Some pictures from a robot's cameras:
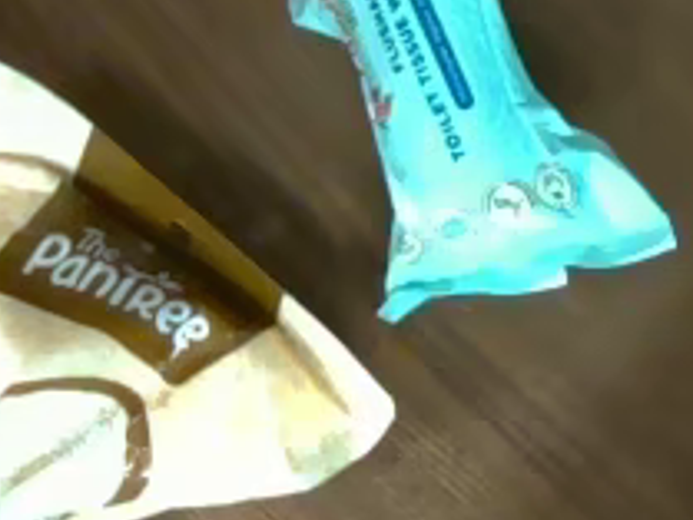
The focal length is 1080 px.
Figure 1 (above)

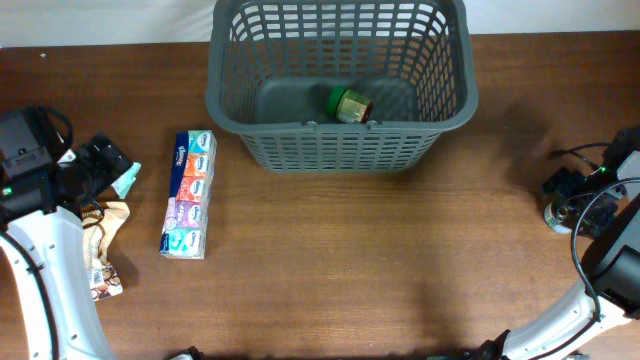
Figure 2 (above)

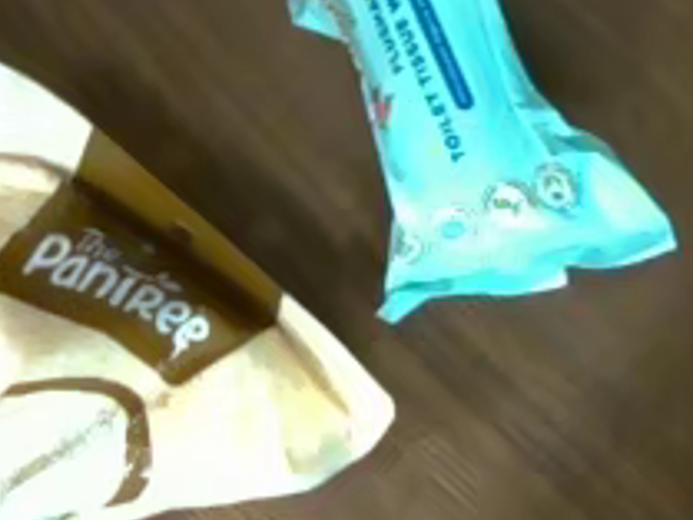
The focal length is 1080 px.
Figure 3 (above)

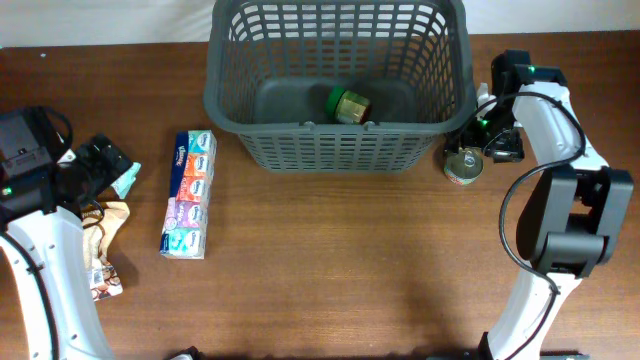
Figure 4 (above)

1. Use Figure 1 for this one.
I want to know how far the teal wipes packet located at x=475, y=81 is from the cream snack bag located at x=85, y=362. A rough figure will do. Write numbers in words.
Five inches
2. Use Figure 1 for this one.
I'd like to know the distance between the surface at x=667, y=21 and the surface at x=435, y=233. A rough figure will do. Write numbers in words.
Five inches
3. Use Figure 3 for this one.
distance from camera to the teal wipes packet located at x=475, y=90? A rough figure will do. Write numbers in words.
Eleven inches
